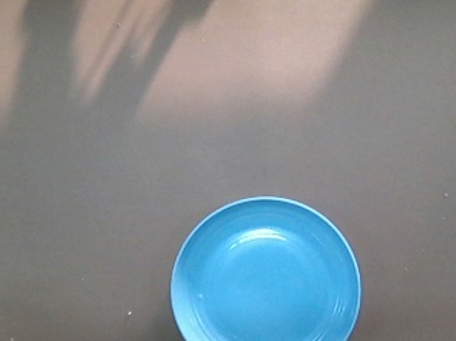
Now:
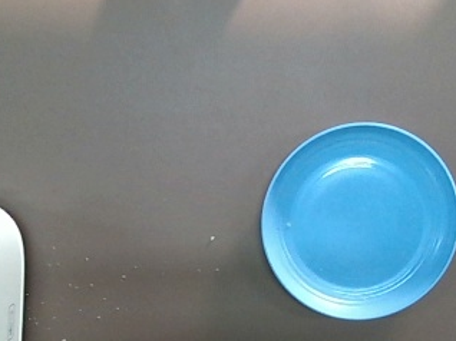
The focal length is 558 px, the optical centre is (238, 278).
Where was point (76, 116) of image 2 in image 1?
out of view
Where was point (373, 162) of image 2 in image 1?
[275, 232]
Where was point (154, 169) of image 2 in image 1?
[70, 251]
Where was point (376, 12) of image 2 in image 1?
[265, 97]
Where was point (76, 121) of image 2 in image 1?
out of view
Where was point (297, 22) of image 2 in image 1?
[193, 110]
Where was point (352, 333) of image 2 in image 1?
out of view
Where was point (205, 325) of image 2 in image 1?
out of view
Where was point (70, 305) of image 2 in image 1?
out of view
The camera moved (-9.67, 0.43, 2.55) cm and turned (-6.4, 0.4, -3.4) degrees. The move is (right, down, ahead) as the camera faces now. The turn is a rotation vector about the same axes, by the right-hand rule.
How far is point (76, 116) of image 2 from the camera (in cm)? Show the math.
Match in image 1: out of view, so can't triangulate
Estimated depth ≈ 56.0 cm
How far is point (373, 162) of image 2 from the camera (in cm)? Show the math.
Match in image 1: (275, 232)
Lens distortion: small
Corrected for the turn = (275, 232) rotated by (6.4, -0.4, 3.4) degrees = (276, 171)
Parallax in x = 276 − 373 = -97 px
Pixels from centre = 276 − 238 = 38 px
Depth = (focal length × move right − pixels from centre × move ahead) ÷ parallax = (558 × (-9.67) − 38 × 2.55) ÷ (-97) = (-5395.86 − 96.9) ÷ (-97) = -5492.76 ÷ (-97) = 56.6 cm
